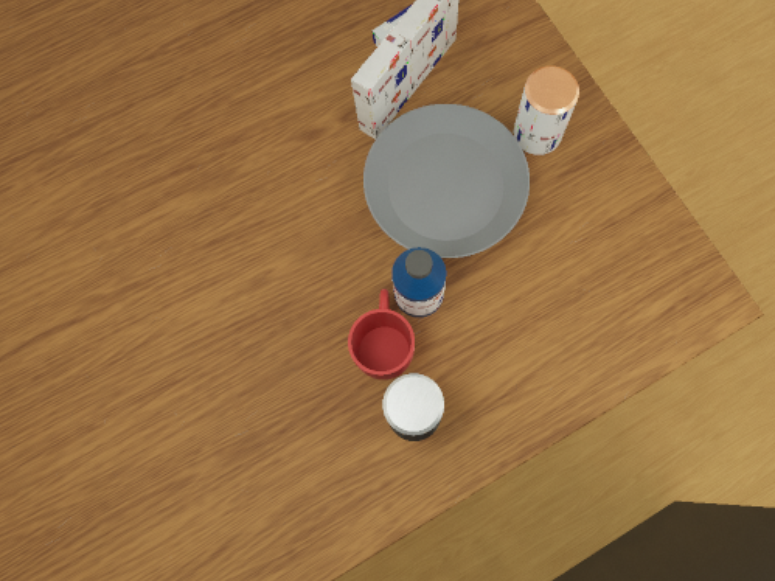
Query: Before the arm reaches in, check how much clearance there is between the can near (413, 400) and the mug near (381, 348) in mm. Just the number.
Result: 14
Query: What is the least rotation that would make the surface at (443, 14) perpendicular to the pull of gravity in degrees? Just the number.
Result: 89
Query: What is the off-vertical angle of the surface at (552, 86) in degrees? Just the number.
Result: 90
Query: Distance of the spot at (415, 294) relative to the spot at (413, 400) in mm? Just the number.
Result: 124
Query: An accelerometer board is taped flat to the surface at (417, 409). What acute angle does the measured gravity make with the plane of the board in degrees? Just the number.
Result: 90
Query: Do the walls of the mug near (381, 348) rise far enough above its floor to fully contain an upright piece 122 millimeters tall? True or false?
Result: false
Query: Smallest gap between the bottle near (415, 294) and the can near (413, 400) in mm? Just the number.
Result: 88
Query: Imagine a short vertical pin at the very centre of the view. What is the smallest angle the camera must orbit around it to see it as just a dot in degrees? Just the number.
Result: 15
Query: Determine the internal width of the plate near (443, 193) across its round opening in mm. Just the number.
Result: 212
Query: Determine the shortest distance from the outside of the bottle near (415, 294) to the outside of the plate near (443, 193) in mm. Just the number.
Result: 12
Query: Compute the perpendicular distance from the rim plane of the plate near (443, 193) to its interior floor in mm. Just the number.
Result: 24
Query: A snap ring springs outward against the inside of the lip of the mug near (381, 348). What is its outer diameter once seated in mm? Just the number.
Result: 70
